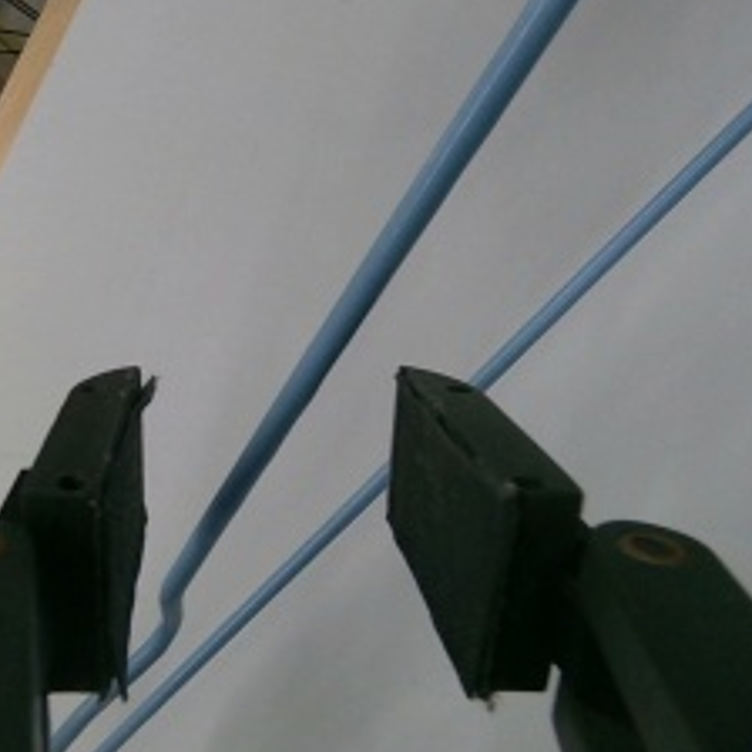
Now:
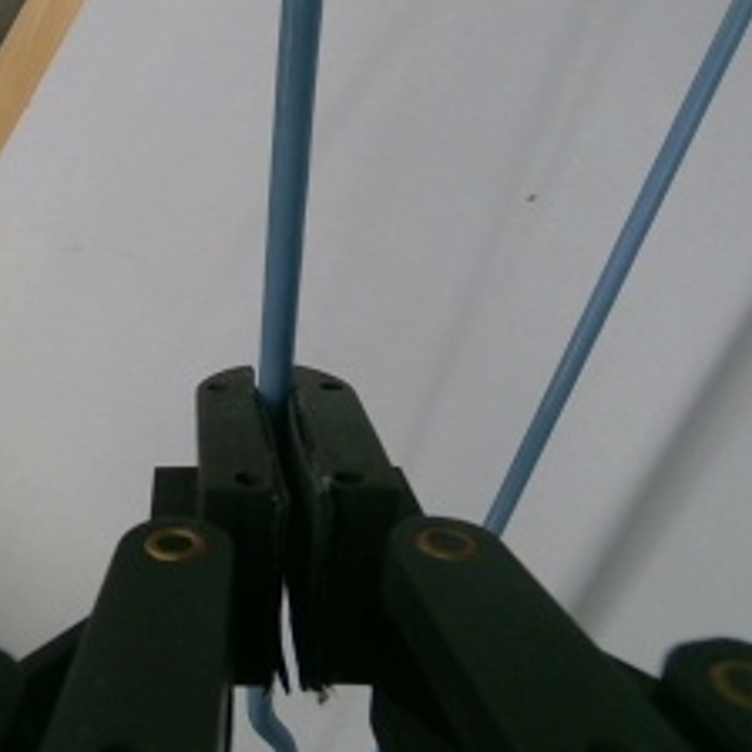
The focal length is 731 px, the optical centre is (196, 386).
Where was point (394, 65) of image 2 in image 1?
[210, 231]
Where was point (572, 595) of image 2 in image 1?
hidden
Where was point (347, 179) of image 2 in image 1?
[190, 329]
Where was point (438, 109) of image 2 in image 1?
[252, 253]
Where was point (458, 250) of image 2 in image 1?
[293, 359]
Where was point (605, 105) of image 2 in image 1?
[380, 213]
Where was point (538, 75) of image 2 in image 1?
[323, 206]
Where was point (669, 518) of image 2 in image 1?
hidden
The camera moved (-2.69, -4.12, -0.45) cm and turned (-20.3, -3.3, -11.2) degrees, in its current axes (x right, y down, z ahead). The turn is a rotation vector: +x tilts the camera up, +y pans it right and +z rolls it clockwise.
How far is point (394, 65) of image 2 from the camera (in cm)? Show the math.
In image 1: (210, 231)
Lens distortion: small
With the camera's turn undone = (210, 231) rotated by (20.3, 3.3, 11.2) degrees = (321, -64)
Shift in y = -64 - 65 = -129 px
Pixels from centre = -64 - 386 = -450 px
Depth = (focal length × move down - pixels from centre × move ahead) / shift = (731 × (-4.12) - (-450) × (-0.45)) / (-129) = (-3011.72 - 202.5) / (-129) = -3214.22 / (-129) = 24.9 cm
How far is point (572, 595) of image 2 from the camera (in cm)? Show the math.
In image 1: hidden, so can't triangulate
Depth ≈ 18.8 cm
